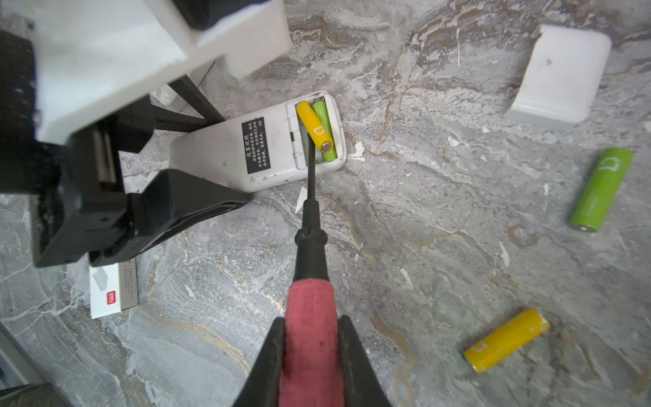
The photo places the yellow battery at pixel x=527, y=325 at a depth of 115 millimeters.
From the viewpoint of this photo, the green battery at pixel x=319, y=108 is 156 millimeters away.
In the real scene, the yellow battery at pixel x=527, y=325 and the green battery at pixel x=319, y=108 are separated by 162 millimeters, point to point.
